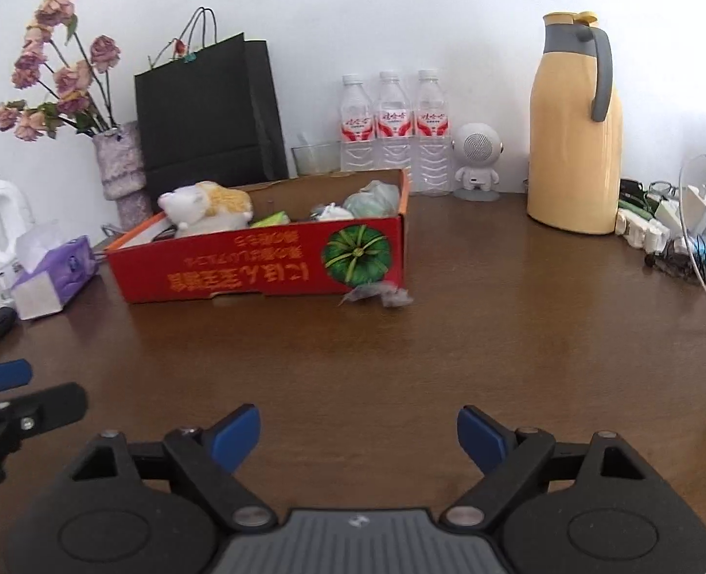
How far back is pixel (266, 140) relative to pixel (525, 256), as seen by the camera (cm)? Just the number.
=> 19.4
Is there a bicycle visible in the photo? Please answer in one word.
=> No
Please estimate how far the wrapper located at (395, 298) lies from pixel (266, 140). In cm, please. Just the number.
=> 40.0
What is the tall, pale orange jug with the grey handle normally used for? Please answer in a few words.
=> Holding and pouring drinks
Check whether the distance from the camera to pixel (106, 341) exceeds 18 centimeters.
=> Yes.
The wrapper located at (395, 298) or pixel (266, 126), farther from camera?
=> pixel (266, 126)
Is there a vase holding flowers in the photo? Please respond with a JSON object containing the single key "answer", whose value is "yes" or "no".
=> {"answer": "yes"}
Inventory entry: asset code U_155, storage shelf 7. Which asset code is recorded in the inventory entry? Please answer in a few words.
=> U_155
